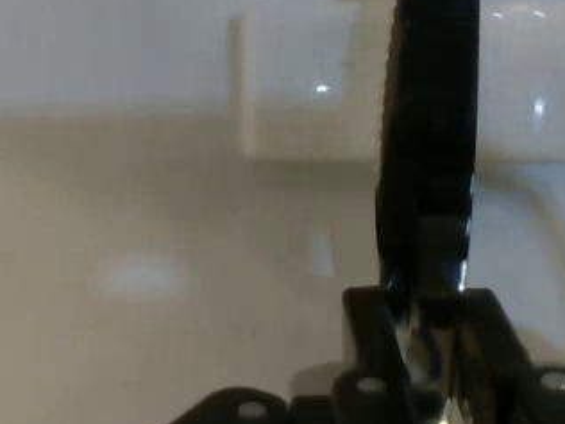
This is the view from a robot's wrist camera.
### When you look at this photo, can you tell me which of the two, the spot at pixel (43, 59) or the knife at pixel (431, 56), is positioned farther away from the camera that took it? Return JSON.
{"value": "spot at pixel (43, 59)"}

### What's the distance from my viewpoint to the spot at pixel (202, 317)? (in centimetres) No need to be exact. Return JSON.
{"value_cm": 24}

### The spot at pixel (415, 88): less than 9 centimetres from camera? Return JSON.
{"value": false}

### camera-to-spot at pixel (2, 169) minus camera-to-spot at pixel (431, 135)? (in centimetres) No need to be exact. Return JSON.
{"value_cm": 7}

